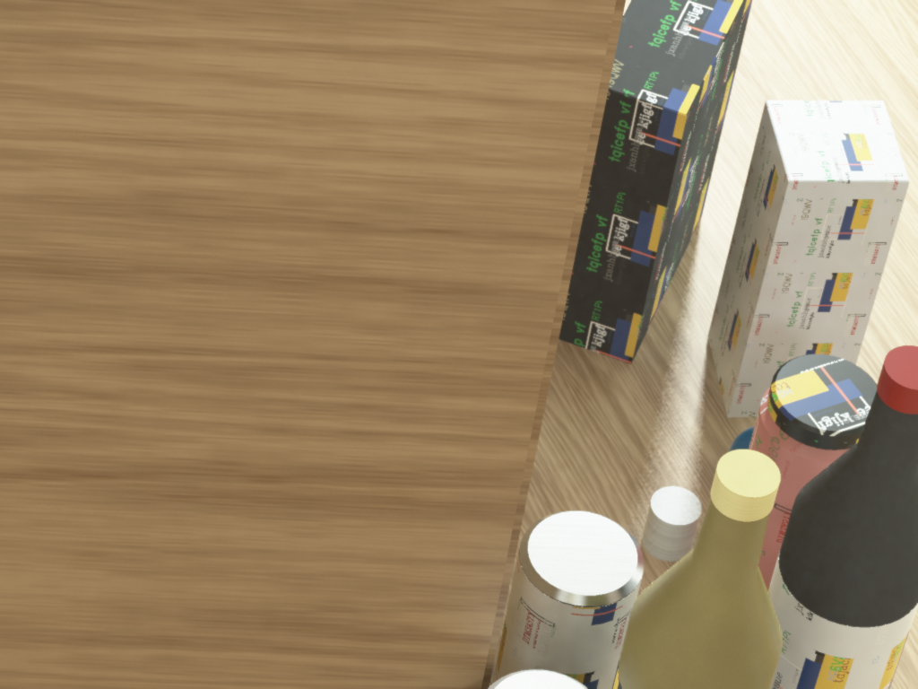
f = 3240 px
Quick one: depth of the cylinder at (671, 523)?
1.84 m
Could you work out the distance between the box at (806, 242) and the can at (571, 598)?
0.29 m
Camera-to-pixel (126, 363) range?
1.47 m
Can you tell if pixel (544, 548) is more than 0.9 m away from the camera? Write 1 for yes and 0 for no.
1
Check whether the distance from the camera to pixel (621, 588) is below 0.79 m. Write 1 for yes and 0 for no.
0
